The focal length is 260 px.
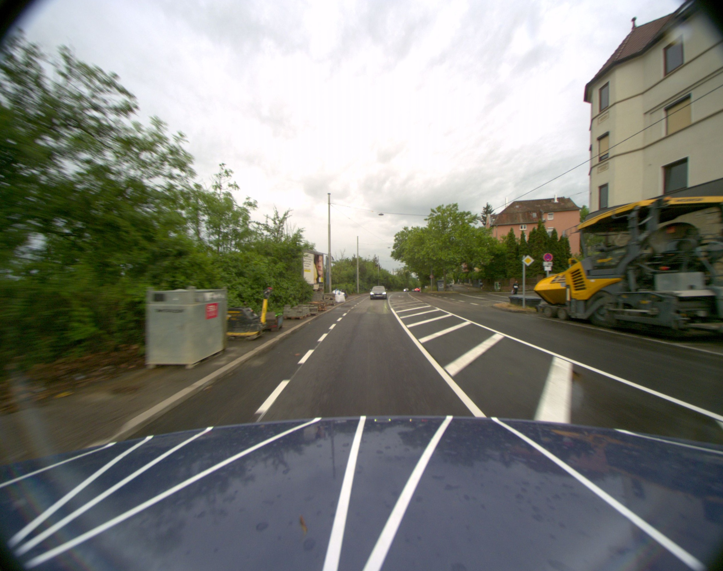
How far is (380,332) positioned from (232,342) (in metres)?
4.45

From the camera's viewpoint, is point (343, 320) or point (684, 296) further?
point (343, 320)

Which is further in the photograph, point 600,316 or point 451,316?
point 451,316

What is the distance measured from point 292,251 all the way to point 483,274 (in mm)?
36297

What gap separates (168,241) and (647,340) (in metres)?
13.6

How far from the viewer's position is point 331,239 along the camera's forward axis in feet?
79.6

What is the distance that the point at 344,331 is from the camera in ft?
29.6

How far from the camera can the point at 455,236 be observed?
40.9 m

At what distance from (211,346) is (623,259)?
37.9 feet

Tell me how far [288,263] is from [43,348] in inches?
441

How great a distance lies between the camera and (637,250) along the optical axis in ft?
23.7

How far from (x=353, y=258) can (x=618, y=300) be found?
4999cm

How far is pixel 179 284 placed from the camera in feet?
20.3

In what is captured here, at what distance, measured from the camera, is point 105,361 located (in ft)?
15.0

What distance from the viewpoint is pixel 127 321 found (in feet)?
18.9

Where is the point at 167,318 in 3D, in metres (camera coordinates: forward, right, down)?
(4.44, -3.35, 0.58)

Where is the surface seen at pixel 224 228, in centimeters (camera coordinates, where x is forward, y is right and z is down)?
(1245, -662, -276)

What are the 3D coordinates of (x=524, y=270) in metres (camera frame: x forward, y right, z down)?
(32.74, 21.02, -1.99)

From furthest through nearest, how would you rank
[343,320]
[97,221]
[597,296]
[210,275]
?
[343,320], [597,296], [210,275], [97,221]

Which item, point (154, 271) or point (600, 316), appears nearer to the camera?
point (154, 271)

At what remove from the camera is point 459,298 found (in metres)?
26.3

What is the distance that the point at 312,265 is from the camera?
21.3 m

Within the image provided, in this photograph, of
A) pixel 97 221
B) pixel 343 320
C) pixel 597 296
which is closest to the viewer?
pixel 97 221
